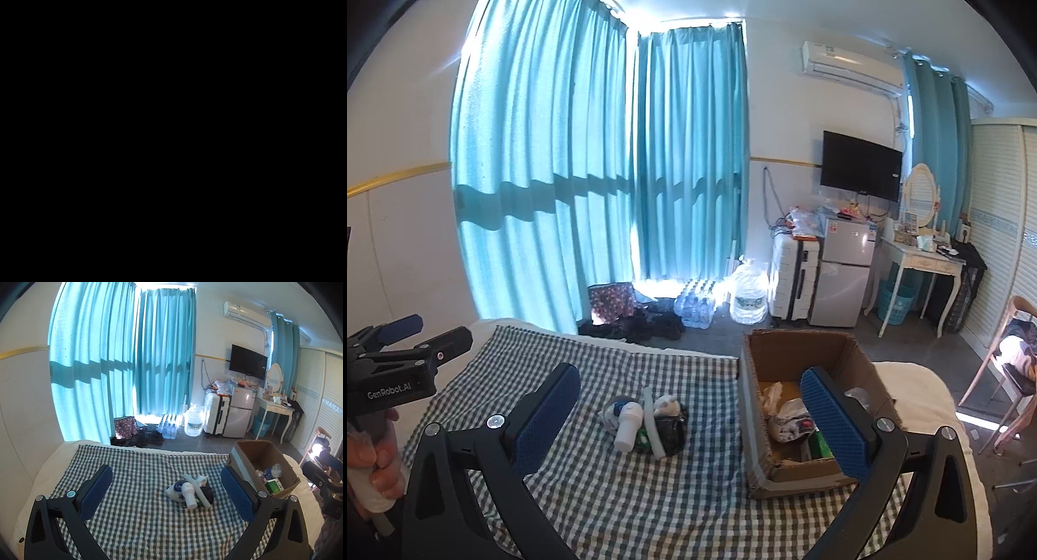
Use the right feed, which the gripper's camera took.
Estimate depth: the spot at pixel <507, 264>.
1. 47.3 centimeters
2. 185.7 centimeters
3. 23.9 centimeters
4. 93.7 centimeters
4

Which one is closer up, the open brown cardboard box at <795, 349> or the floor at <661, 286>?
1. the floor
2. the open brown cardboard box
2

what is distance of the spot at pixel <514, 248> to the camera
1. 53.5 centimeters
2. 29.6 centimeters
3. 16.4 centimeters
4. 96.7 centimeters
4

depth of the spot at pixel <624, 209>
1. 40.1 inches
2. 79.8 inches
2

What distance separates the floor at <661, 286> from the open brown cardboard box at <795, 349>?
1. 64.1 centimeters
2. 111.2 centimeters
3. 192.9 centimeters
3

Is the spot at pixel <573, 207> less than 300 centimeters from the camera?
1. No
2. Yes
2

